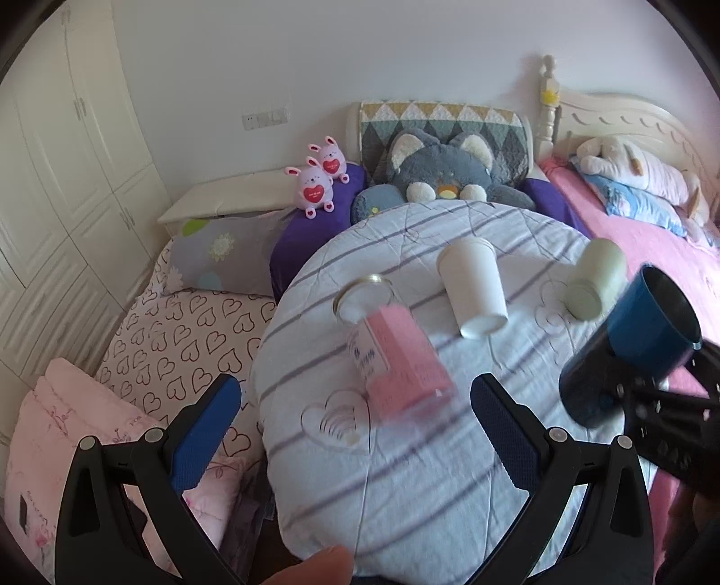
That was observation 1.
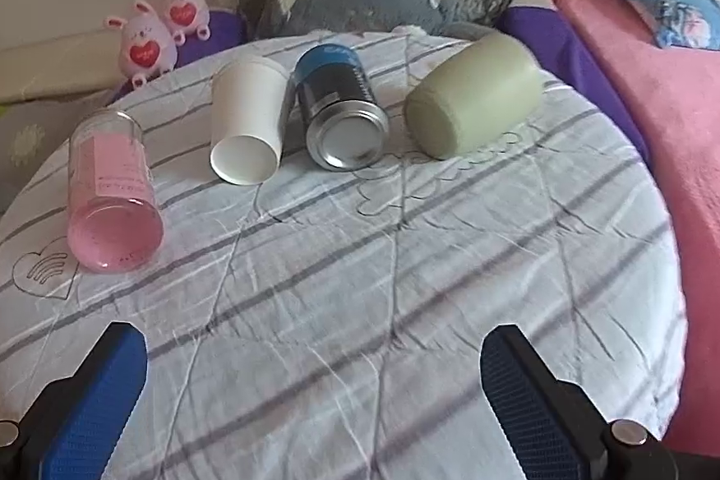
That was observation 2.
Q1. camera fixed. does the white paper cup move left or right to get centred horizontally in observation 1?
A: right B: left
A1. B

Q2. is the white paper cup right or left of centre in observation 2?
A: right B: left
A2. B

